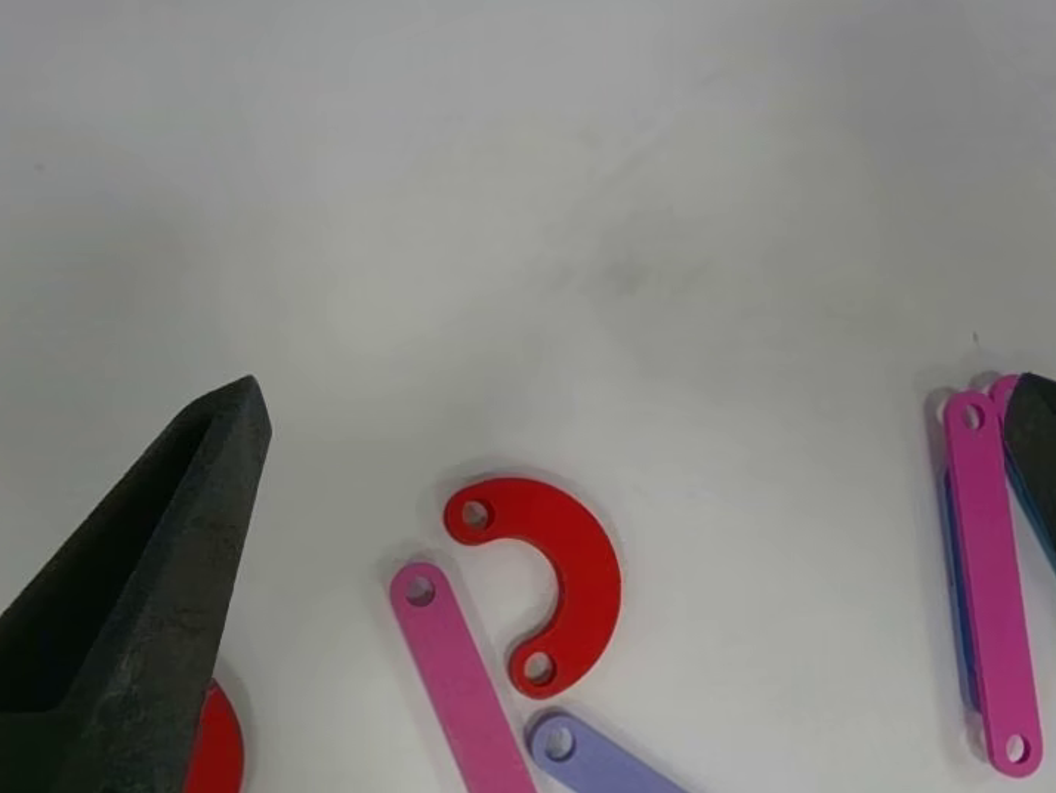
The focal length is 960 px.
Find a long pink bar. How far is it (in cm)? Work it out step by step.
Pixel: (975, 443)
Edge pixels: (965, 391), (1015, 775)
Apparent size = √((1015 - 965)² + (775 - 391)²) = 387 px
True size ≈ 13.0 cm
Distance from the camera = focal length · true size / apparent size = 960 · 13.0 / 387 = 32.2 cm
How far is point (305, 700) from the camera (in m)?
0.279
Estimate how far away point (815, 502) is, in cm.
32.4
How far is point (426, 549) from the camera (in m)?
0.293
